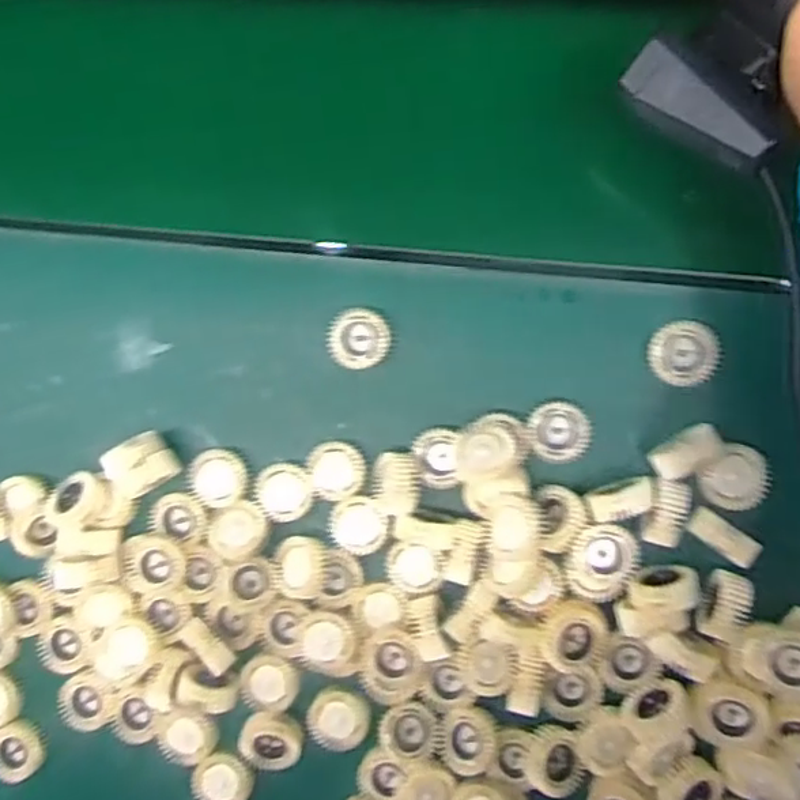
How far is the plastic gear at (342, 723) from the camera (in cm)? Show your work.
Edges: (306, 720), (370, 720)
Real size ~ 3.4 cm
Size in the image = 370 - 306 = 64 px
Focal length ~ 770 px
Depth = focal length * real size / size in the image = 770 * 3.4 / 64 = 40.9 cm
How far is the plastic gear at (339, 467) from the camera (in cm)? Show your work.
Edges: (336, 441), (336, 501)
Real size ~ 3.2 cm
Size in the image = 501 - 441 = 60 px
Depth = focal length * real size / size in the image = 770 * 3.2 / 60 = 41.1 cm
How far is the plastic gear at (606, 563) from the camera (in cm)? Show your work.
Edges: (602, 524), (602, 603)
Real size ~ 3.9 cm
Size in the image = 603 - 524 = 79 px
Depth = focal length * real size / size in the image = 770 * 3.9 / 79 = 38.0 cm
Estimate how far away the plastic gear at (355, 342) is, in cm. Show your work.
Edges: (326, 339), (392, 339)
Real size ~ 3.4 cm
Size in the image = 392 - 326 = 66 px
Depth = focal length * real size / size in the image = 770 * 3.4 / 66 = 39.7 cm
